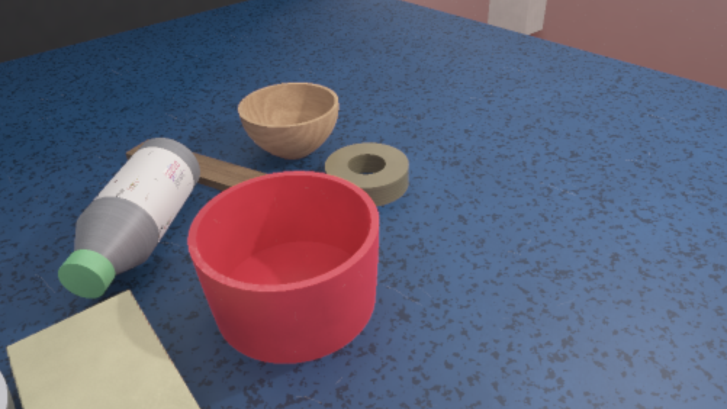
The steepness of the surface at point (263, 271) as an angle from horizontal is 0°.
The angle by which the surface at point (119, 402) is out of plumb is 90°.
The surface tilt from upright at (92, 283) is 0°.
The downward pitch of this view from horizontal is 36°.
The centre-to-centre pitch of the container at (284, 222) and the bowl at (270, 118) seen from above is 0.191 m.
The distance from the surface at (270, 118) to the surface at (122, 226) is 0.203 m.
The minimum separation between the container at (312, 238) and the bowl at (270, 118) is 0.091 m.
